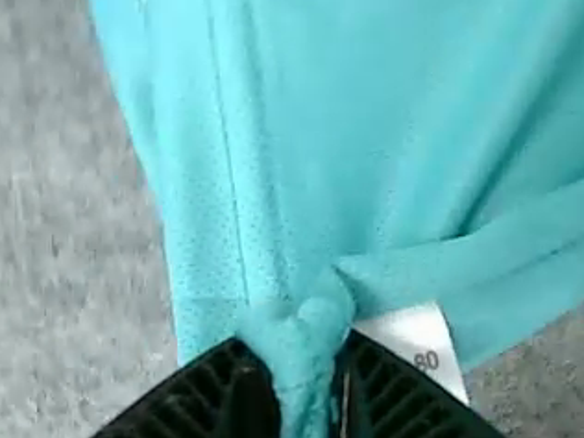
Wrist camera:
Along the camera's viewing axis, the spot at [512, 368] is 23.5 cm out.
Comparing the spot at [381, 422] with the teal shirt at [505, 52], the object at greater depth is the teal shirt at [505, 52].
